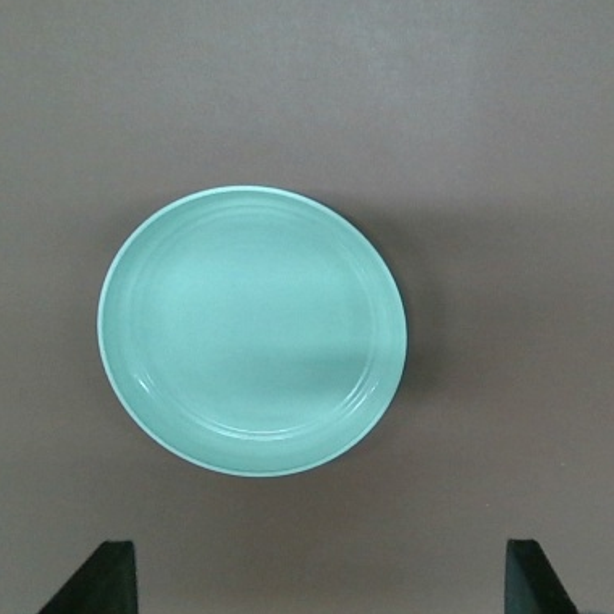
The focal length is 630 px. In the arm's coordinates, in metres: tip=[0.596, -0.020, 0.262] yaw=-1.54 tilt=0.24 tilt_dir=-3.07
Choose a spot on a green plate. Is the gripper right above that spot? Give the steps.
Green plate: at (254, 330)
Spot straight below the gripper: (342, 283)
Gap right in the picture ≈ -0.061 m
Gap up in the picture ≈ -0.032 m
Picture right, in the arm's axes = (cos(yaw), sin(yaw)) = (cos(-1.54), sin(-1.54)) = (0.031, -1.000)
Picture up, in the arm's axes = (-sin(yaw), cos(yaw)) = (1.000, 0.031)
Move = gap right · picture right + gap up · picture up = -0.061 · (0.031, -1.000) + (-0.032) · (1.000, 0.031) = (-0.034, 0.060) m
Goal = tip + move = (0.596, -0.020) + (-0.034, 0.060) = (0.562, 0.040) m
Distance to move = √((-0.034)² + 0.060²) = 0.069 m
Lined up (within 0.02 m)? 0.069 ≥ 0.02, so no
